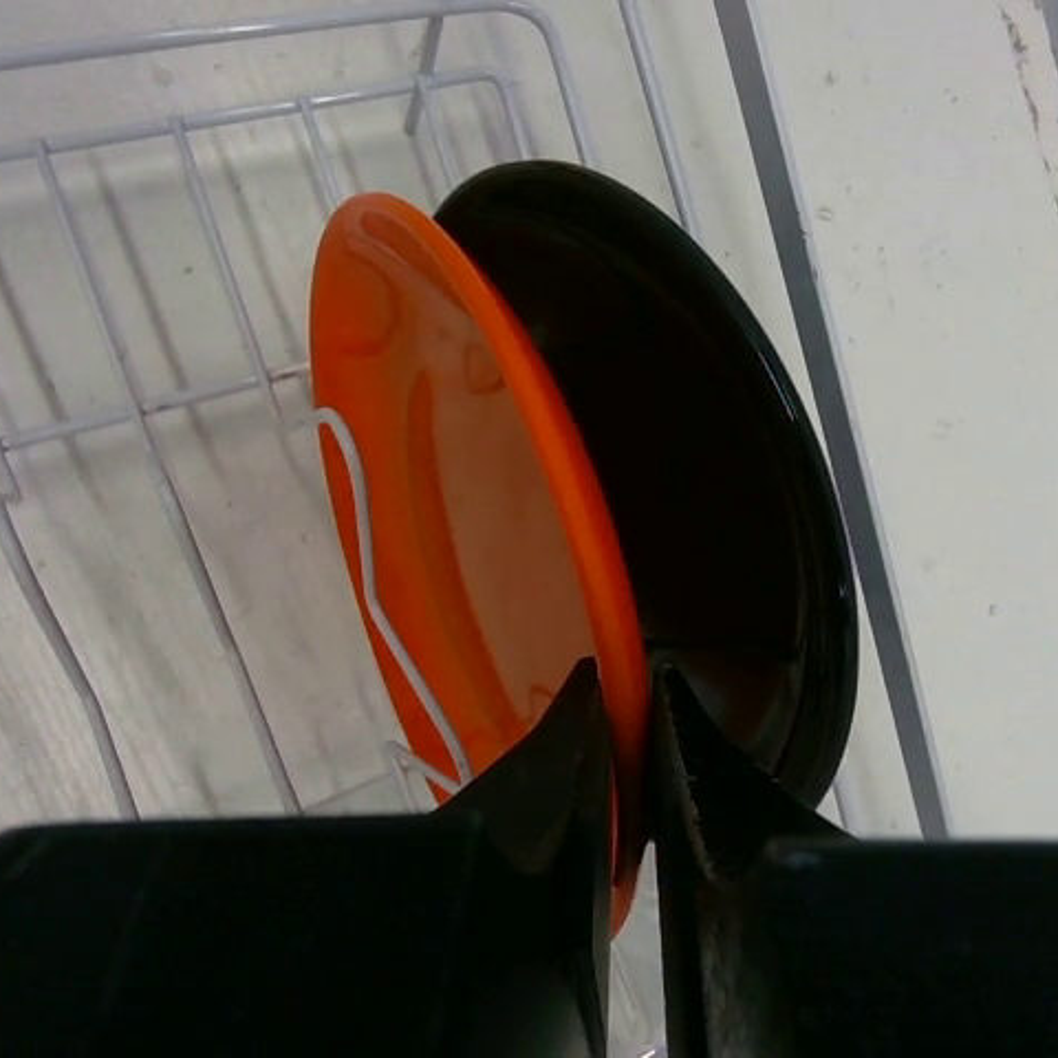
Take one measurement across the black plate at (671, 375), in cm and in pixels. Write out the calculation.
Physical size ≈ 11.2 cm
Edges: (547, 161), (837, 763)
Size in the image = √((837 - 547)² + (763 - 161)²) = 668 px
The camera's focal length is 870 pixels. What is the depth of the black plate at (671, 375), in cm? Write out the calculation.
Distance = focal length · physical size / size in the image = 870 · 11.2 / 668 = 14.6 cm
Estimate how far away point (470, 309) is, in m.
0.13
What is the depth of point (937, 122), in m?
0.30
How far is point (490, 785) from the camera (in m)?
0.09
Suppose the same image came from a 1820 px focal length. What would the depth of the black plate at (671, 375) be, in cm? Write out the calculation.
Distance = focal length · physical size / size in the image = 1820 · 11.2 / 668 = 30.5 cm
